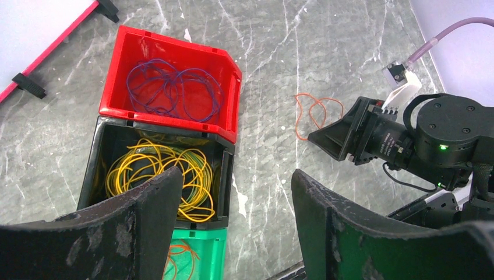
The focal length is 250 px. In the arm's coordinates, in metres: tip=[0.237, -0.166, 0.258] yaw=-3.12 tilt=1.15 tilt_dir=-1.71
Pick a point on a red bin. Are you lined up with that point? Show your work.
Red bin: pixel (169, 119)
Going straight down, the gripper lands at: (183, 189)
Gap right in the picture ≈ -0.032 m
Gap up in the picture ≈ 0.079 m
Picture right, in the arm's axes = (cos(yaw), sin(yaw)) = (cos(-3.12), sin(-3.12)) = (-1.000, -0.022)
Picture up, in the arm's axes = (-sin(yaw), cos(yaw)) = (0.022, -1.000)
Move = gap right × picture right + gap up × picture up = -0.032 × (-1.000, -0.022) + 0.079 × (0.022, -1.000) = (0.034, -0.078) m
Goal = tip + move = (0.237, -0.166) + (0.034, -0.078) = (0.271, -0.244) m
Distance to move = √(0.034² + (-0.078)²) = 0.085 m
Lined up (within 0.02 m)? 0.085 ≥ 0.02, so no
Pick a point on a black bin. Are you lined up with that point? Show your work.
Black bin: pixel (229, 175)
Going straight down, the gripper lands at: (183, 189)
Gap right in the picture ≈ 0.058 m
Gap up in the picture ≈ 0.019 m
Picture right, in the arm's axes = (cos(yaw), sin(yaw)) = (cos(-3.12), sin(-3.12)) = (-1.000, -0.022)
Picture up, in the arm's axes = (-sin(yaw), cos(yaw)) = (0.022, -1.000)
Move = gap right × picture right + gap up × picture up = 0.058 × (-1.000, -0.022) + 0.019 × (0.022, -1.000) = (-0.058, -0.020) m
Goal = tip + move = (0.237, -0.166) + (-0.058, -0.020) = (0.179, -0.186) m
Distance to move = √((-0.058)² + (-0.020)²) = 0.061 m
Lined up (within 0.02 m)? 0.061 ≥ 0.02, so no
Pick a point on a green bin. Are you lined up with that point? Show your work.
Green bin: pixel (207, 256)
Going straight down, the gripper lands at: (183, 189)
Gap right in the picture ≈ 0.036 m
Gap up in the picture ≈ -0.094 m
Picture right, in the arm's axes = (cos(yaw), sin(yaw)) = (cos(-3.12), sin(-3.12)) = (-1.000, -0.022)
Picture up, in the arm's axes = (-sin(yaw), cos(yaw)) = (0.022, -1.000)
Move = gap right × picture right + gap up × picture up = 0.036 × (-1.000, -0.022) + (-0.094) × (0.022, -1.000) = (-0.038, 0.093) m
Goal = tip + move = (0.237, -0.166) + (-0.038, 0.093) = (0.199, -0.073) m
Distance to move = √((-0.038)² + 0.093²) = 0.100 m
Lined up (within 0.02 m)? 0.100 ≥ 0.02, so no
